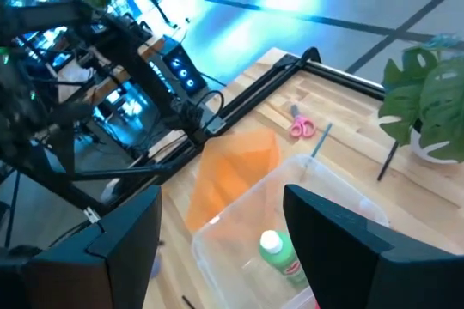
[request] Drawing a vertical divider line midway between the green paint bottle at (277, 250) and the leafy plant at (431, 89), which side of it is the leafy plant at (431, 89) on, left or right?
[reply] Right
[request] After a top-bottom mirror of this image, would the leafy plant at (431, 89) sit in the left or right half?
[reply] Right
[request] Which of the leafy plant at (431, 89) or the green paint bottle at (277, 250) survives longer if the picture is cropped downward from its top?
[reply] The green paint bottle
